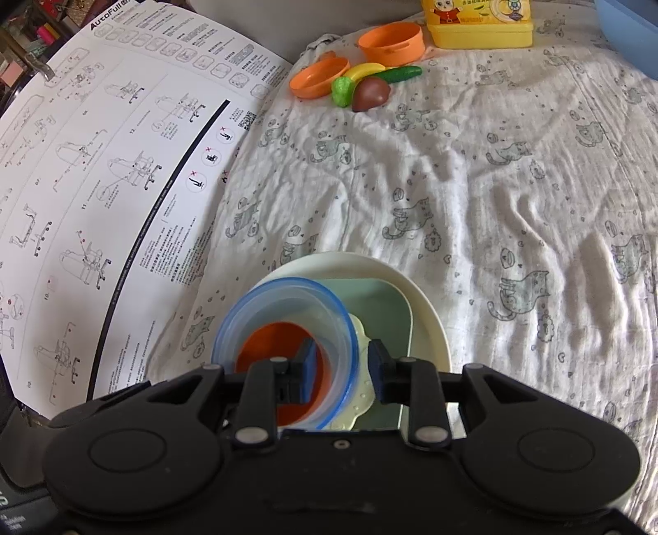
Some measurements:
Tell me the distance between the spot at pixel (456,219) and the cream round plate at (428,313). Use inches. A rough figure will do. Don't use digits. Answer: Three inches
Answer this for the image: the cream round plate at (428,313) closer to the camera than the spot at pixel (95,231)? Answer: Yes
From the camera's point of view, is the white cat-print cloth at (473,185) or the small pale yellow scalloped dish at (364,397) farther away? Answer: The white cat-print cloth
How far does the spot at pixel (547,161) lie from the point of view of this shot? Use inches. A rough figure will do. Don't use digits. Answer: Eight inches
Q: distance between the white cat-print cloth at (473,185) and the mint-green square plate at (387,305)? Use inches. A rough figure will do. Don't use digits. Answer: Five inches
What is the distance between the camera and the mint-green square plate at (387,305)? Use inches. A rough figure will do. Don't use digits. Answer: Eight inches
What is the depth value of the spot at pixel (599,288)? Use inches. A rough figure will do. Don't use digits. Answer: Six inches
